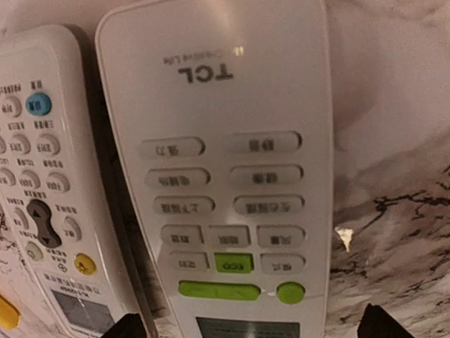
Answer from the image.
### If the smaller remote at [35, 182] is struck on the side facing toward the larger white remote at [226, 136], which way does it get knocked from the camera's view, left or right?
left

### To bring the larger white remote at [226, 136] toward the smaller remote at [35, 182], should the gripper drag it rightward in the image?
no

